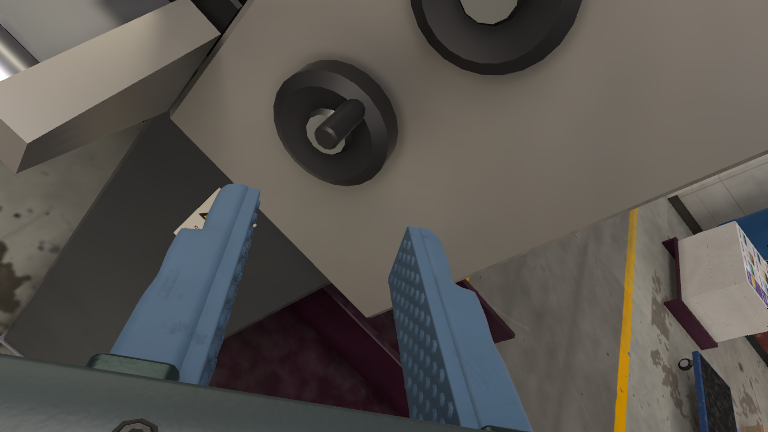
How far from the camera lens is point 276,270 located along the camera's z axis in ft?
2.085

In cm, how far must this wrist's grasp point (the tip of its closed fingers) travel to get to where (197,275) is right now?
5.6

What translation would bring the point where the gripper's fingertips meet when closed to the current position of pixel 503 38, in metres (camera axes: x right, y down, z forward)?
(0.080, -0.100, 0.121)

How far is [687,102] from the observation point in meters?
0.285

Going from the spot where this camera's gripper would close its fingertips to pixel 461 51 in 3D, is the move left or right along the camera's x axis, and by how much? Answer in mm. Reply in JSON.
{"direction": "right", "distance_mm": 59}

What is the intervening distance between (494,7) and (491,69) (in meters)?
0.034

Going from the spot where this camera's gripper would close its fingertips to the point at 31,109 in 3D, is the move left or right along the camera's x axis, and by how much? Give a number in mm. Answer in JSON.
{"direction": "left", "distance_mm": 179}

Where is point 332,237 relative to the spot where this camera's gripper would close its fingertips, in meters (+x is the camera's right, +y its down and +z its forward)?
(-0.030, 0.014, 0.316)

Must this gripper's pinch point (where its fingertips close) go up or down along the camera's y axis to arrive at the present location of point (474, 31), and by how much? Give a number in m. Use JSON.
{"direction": "up", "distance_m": 0.106}

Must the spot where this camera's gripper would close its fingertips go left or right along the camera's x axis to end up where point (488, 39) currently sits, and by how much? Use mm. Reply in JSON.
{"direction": "right", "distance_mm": 73}

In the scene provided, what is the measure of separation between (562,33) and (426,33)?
2.86 inches

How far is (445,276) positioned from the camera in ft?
0.428

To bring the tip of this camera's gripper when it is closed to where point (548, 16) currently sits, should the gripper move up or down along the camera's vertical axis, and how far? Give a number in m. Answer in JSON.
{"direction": "up", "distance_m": 0.105}

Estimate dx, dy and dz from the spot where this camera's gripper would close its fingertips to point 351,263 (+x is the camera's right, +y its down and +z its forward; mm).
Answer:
(-14, 38, 326)

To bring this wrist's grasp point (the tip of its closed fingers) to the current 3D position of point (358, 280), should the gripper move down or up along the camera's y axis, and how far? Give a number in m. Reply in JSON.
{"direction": "down", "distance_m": 0.055}

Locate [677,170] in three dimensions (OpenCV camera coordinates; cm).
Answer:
(17.7, -2.7, 30.9)

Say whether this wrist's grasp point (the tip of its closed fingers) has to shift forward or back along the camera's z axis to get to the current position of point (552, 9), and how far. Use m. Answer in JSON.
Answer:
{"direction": "forward", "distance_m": 0.101}

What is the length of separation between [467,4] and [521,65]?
4.3 centimetres

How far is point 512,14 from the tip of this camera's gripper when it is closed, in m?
0.177

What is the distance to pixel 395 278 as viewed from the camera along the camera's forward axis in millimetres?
150
